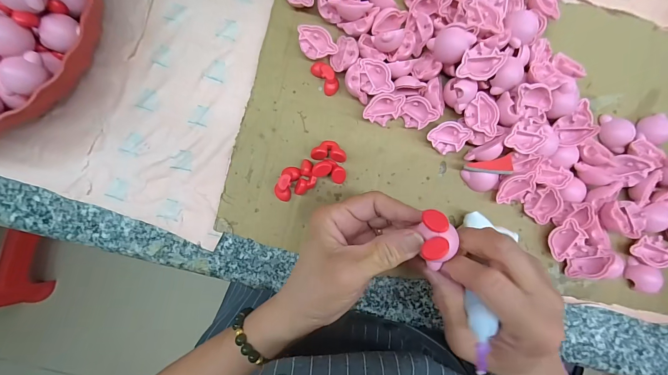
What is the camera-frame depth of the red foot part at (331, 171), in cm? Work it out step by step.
Opposite edges: (313, 166), (346, 176)
Real size across the line of sight ≈ 3.1 cm
Size in the image = √((346 − 313)² + (176 − 166)²) = 34 px
Focal length ≈ 300 px
Distance from the camera = focal length × real size ÷ size in the image = 300 × 3.1 ÷ 34 = 27.4 cm
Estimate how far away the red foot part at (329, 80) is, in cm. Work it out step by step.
Opposite edges: (315, 62), (336, 92)
Real size across the line of sight ≈ 3.3 cm
Size in the image = √((336 − 315)² + (92 − 62)²) = 37 px
Distance from the camera = focal length × real size ÷ size in the image = 300 × 3.3 ÷ 37 = 26.8 cm
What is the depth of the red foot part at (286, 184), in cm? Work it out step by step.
Opposite edges: (295, 167), (280, 200)
Real size across the line of sight ≈ 3.3 cm
Size in the image = √((295 − 280)² + (200 − 167)²) = 36 px
Distance from the camera = focal length × real size ÷ size in the image = 300 × 3.3 ÷ 36 = 27.5 cm
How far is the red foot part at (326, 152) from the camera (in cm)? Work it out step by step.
Opposite edges: (310, 152), (346, 156)
Real size across the line of sight ≈ 3.3 cm
Size in the image = √((346 − 310)² + (156 − 152)²) = 36 px
Distance from the camera = focal length × real size ÷ size in the image = 300 × 3.3 ÷ 36 = 27.5 cm
